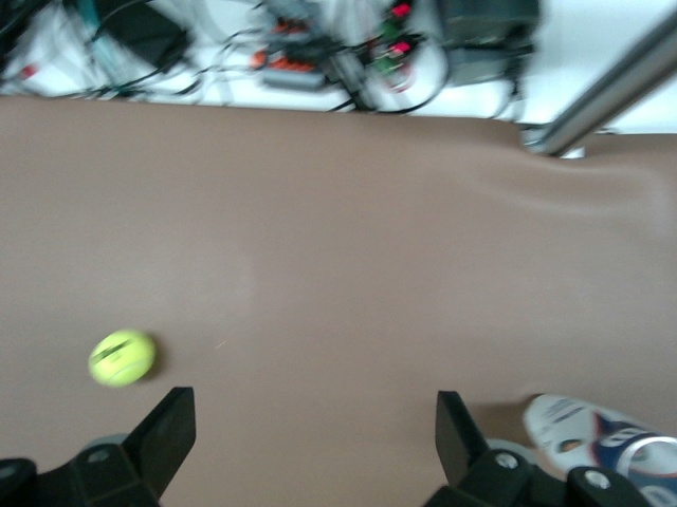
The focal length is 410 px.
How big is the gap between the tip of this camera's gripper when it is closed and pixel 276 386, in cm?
42.1

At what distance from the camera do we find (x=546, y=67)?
58.4 centimetres

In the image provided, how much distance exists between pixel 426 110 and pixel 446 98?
0.03m

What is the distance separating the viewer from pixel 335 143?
600mm

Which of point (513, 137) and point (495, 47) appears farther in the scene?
point (513, 137)

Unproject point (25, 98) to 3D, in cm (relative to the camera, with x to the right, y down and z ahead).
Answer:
(-48.3, -24.4, 62.2)

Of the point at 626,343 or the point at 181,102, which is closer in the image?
the point at 626,343

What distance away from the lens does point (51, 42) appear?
608 mm

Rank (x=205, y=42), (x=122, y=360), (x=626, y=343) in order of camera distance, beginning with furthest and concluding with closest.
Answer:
(x=205, y=42) > (x=626, y=343) > (x=122, y=360)

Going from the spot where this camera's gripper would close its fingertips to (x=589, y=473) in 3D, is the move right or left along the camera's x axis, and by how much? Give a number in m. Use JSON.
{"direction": "right", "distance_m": 0.071}

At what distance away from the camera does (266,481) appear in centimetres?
54.8

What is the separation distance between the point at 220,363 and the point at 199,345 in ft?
0.13

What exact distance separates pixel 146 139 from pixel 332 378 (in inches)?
17.49

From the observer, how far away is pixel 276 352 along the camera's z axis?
56.8 cm

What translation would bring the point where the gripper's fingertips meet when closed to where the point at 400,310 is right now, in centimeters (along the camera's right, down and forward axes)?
(9.2, 1.0, 40.6)

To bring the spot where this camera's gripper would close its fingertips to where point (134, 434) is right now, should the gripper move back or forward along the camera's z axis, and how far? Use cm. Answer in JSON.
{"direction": "back", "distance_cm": 4.6}

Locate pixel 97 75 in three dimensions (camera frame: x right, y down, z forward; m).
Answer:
(-0.366, -0.274, 0.609)

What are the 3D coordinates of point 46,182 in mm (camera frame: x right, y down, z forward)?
(-441, -113, 605)

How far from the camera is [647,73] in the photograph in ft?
1.12

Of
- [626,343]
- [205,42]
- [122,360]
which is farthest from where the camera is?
[205,42]

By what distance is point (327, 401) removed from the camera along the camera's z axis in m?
0.56

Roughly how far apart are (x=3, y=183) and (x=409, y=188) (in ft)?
1.98

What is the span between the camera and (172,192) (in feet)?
1.96

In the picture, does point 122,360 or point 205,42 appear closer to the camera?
point 122,360

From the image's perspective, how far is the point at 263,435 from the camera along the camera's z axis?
0.56m

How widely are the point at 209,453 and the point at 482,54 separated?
65.1 centimetres

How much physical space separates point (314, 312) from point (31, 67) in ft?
1.84
